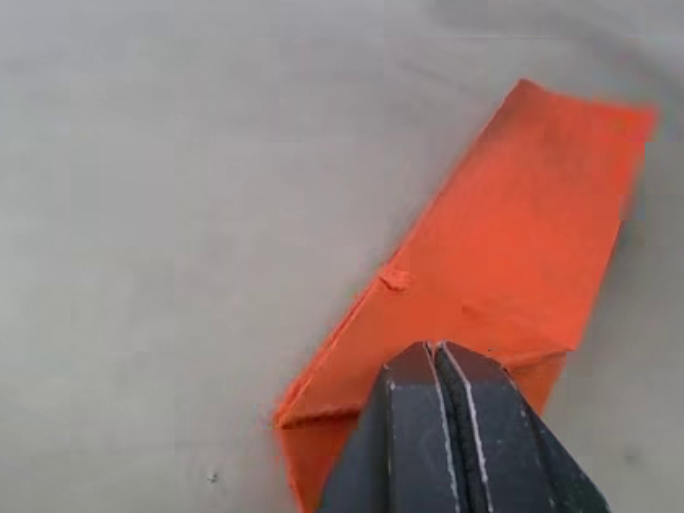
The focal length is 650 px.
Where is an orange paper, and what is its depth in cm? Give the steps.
Position in the image: (498, 268)
Edge pixels: (394, 255), (556, 377)
Size in the image = sqrt((556 - 394)^2 + (377 - 255)^2) = 203 px
Actual size ≈ 3.7 cm
Depth = focal length * actual size / size in the image = 650 * 3.7 / 203 = 11.8 cm
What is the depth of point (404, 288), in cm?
11.5
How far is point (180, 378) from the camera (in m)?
0.11
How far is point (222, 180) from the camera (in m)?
0.14
